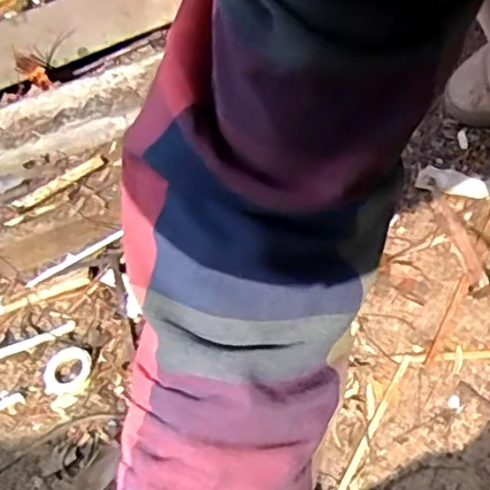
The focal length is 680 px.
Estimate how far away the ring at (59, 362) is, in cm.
55.8
